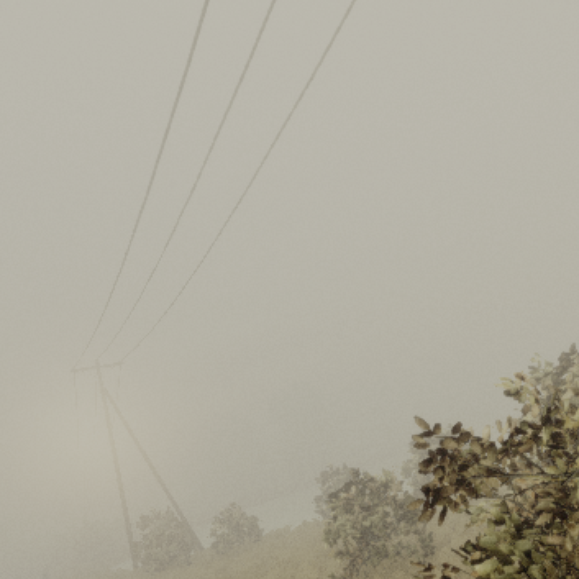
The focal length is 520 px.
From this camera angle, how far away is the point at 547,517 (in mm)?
3742

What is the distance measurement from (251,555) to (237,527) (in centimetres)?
313

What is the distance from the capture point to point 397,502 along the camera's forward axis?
1127 centimetres

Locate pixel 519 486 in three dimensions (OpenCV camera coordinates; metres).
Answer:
(2.23, 1.97, 4.77)

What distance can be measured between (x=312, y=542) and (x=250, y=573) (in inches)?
125

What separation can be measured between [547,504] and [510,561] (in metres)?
0.61

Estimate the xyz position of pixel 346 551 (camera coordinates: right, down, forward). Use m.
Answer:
(1.25, 5.81, 10.49)

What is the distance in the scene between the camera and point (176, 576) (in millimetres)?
19309

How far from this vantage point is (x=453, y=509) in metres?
3.94

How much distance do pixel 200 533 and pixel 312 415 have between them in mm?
30479

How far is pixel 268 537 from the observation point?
22.0 meters
